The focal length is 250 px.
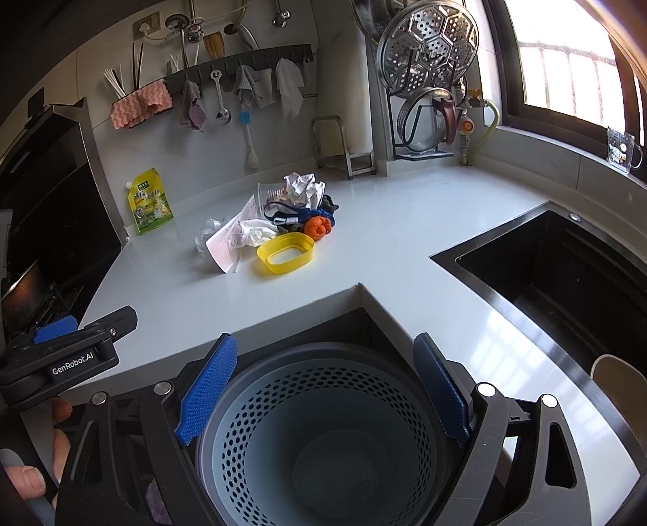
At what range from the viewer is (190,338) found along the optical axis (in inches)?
9.50

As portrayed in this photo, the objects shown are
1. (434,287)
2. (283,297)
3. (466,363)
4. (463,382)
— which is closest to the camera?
(463,382)

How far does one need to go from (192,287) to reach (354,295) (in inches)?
8.97

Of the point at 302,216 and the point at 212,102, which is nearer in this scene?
the point at 302,216

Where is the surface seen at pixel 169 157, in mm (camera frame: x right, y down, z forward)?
(-460, -352, 569)

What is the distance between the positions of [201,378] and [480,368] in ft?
0.631

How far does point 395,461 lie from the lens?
0.302 m

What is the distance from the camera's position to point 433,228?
342 millimetres

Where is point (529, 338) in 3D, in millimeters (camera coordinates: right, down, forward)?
(189, 57, 166)

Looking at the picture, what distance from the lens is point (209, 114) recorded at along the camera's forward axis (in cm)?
55.2

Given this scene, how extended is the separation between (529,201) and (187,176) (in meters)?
0.901

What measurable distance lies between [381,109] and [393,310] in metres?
0.510

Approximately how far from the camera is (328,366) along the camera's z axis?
0.300m

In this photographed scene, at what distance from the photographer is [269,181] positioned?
726mm

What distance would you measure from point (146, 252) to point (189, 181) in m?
0.279

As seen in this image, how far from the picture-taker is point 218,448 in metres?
0.220

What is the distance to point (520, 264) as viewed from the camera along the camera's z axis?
35.9 cm

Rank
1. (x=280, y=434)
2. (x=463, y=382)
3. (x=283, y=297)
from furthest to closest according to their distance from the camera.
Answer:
(x=280, y=434) > (x=283, y=297) > (x=463, y=382)

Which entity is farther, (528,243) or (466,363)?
(528,243)

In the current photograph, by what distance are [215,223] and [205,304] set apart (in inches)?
6.14

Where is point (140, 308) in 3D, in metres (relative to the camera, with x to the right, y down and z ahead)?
(-0.282, 0.049, 0.301)

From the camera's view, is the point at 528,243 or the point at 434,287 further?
the point at 528,243

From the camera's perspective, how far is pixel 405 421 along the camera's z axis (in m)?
0.270
